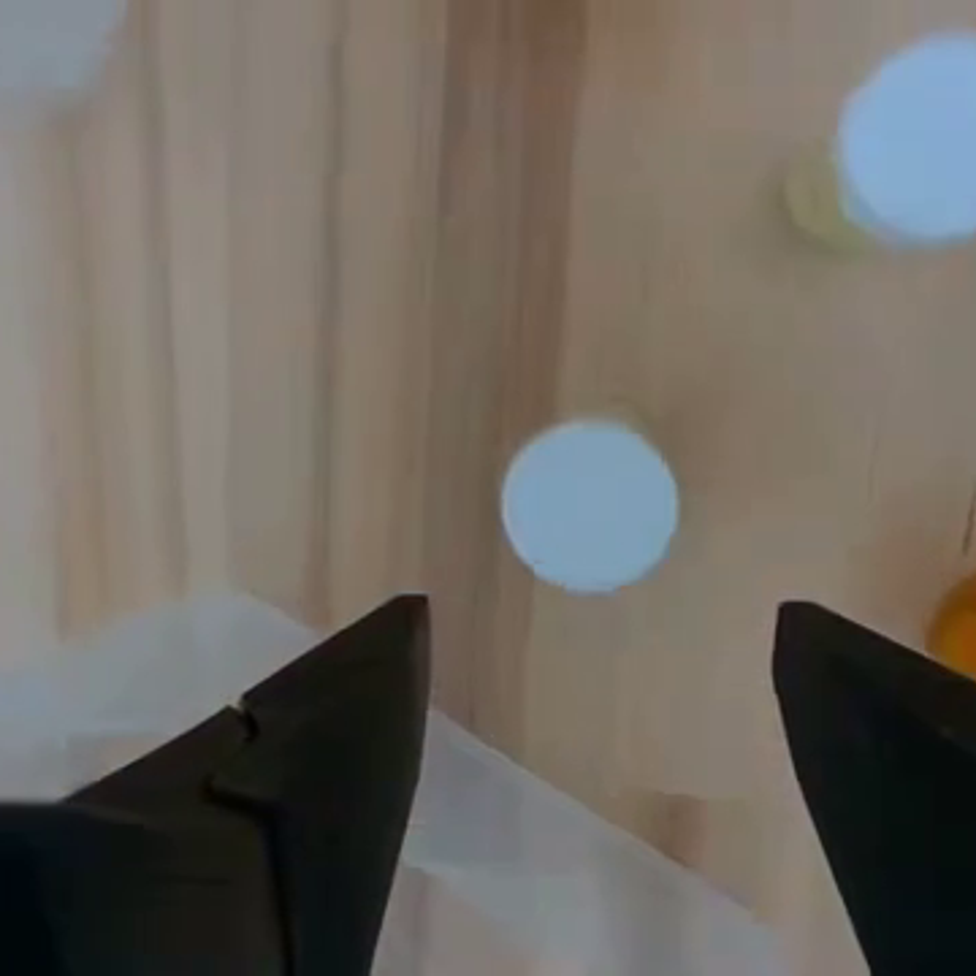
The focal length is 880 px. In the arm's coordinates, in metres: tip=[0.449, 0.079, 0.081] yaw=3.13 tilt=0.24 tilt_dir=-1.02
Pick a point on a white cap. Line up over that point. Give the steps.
White cap: pixel (592, 489)
Spot straight below the gripper: (629, 599)
Error right in the image ≈ -0.005 m
Error up in the image ≈ 0.017 m
Image right, in the arm's axes = (cos(yaw), sin(yaw)) = (cos(3.13), sin(3.13)) = (-1.000, 0.012)
Image up, in the arm's axes = (-sin(yaw), cos(yaw)) = (-0.012, -1.000)
Move = error right · image right + error up · image up = -0.005 · (-1.000, 0.012) + 0.017 · (-0.012, -1.000) = (0.005, -0.017) m
Target = tip + move = (0.449, 0.079) + (0.005, -0.017) = (0.454, 0.062) m
Distance to move = √(0.005² + (-0.017)²) = 0.018 m
Lined up before moving (within 0.02 m)? 0.018 < 0.02, so yes
